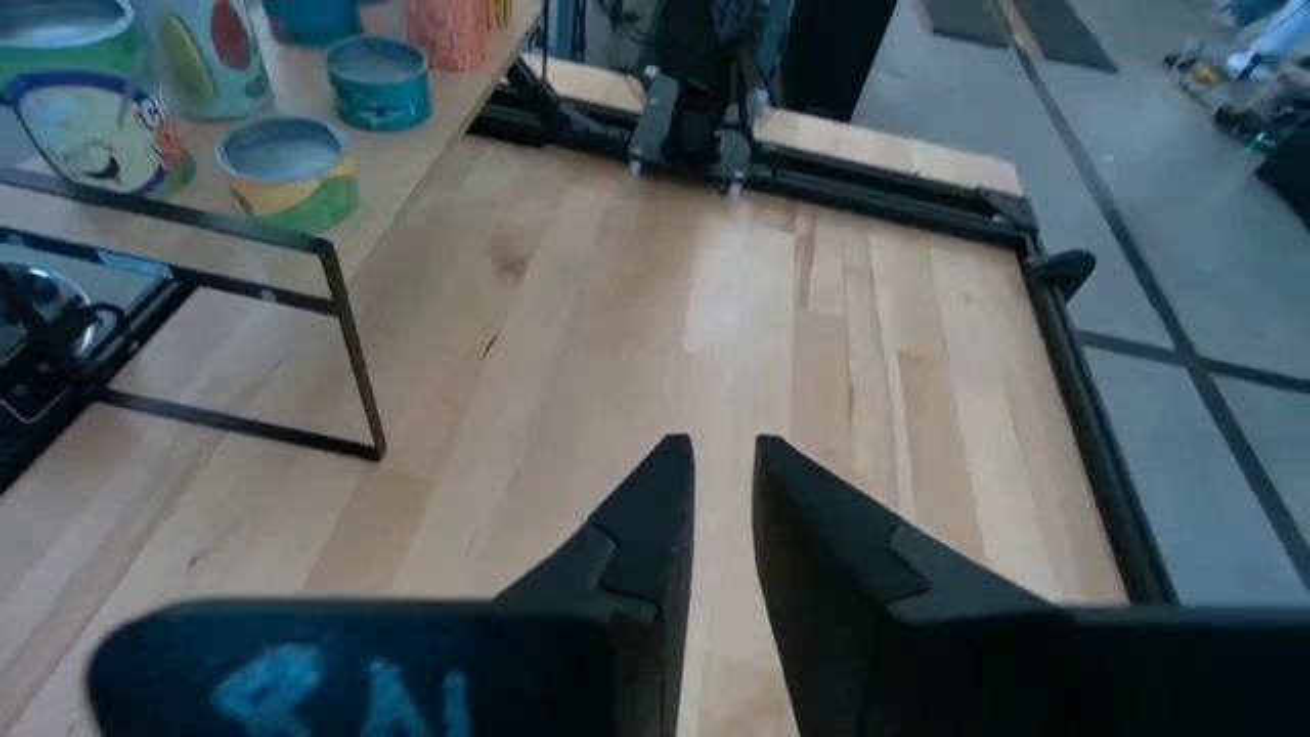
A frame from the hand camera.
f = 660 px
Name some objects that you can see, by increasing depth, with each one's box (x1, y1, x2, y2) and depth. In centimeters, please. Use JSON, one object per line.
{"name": "painted ceramic cup", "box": [6, 70, 194, 199], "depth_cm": 31.9}
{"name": "painted ceramic cup", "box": [217, 117, 358, 233], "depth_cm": 34.0}
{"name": "painted ceramic cup", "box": [137, 0, 272, 119], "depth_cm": 37.7}
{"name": "blue cup", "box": [325, 35, 432, 131], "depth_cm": 40.5}
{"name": "black metal frame", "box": [471, 59, 1177, 604], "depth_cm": 70.8}

